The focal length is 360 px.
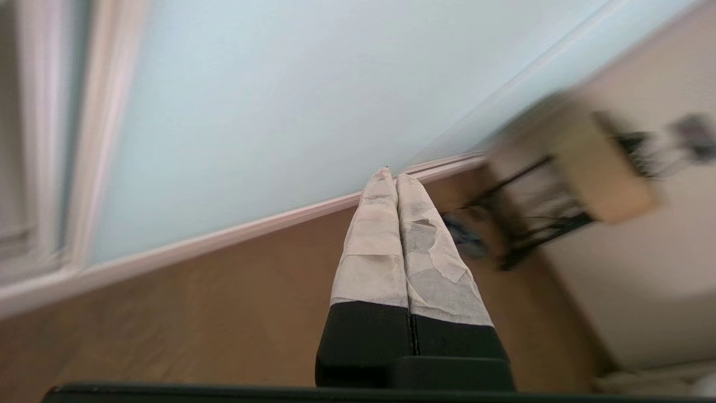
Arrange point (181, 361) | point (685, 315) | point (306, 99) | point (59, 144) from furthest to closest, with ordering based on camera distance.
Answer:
point (685, 315)
point (181, 361)
point (306, 99)
point (59, 144)

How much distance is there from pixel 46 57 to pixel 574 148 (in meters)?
1.48

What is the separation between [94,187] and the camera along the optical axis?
454 millimetres

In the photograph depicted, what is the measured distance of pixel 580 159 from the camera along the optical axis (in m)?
1.31

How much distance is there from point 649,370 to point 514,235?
79.2 centimetres

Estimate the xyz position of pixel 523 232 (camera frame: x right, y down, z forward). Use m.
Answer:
(0.818, 0.148, 1.786)

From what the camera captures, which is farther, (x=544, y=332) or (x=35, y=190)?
(x=544, y=332)

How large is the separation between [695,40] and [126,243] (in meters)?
1.88

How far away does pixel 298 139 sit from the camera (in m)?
0.64

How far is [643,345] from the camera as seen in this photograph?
63.69 inches

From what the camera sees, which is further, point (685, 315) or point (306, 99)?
point (685, 315)

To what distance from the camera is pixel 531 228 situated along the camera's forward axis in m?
1.79

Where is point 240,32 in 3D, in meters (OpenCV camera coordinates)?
(-0.122, -0.174, 0.365)

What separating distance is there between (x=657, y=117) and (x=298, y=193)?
1464 mm

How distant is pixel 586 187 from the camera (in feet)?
4.29

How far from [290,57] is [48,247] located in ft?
1.46

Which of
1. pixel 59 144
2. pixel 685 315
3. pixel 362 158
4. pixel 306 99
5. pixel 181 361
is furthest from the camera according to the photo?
pixel 685 315

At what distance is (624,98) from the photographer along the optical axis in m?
1.46

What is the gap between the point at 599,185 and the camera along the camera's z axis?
4.219ft

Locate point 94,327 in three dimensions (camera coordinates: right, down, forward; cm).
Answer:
(-49.1, 23.0, 65.5)

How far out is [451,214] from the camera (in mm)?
1546

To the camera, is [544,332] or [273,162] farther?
[544,332]

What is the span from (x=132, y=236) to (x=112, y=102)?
1.106 ft
